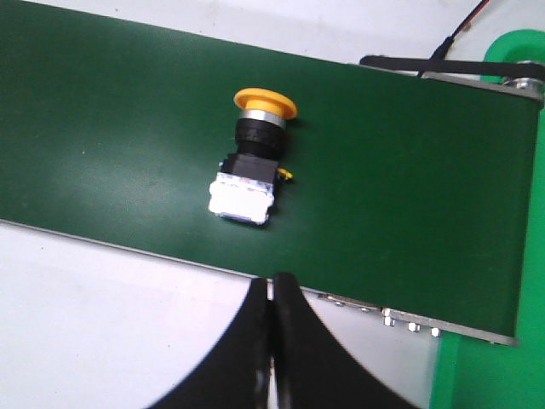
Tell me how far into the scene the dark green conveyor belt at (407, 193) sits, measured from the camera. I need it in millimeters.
About 261 mm.

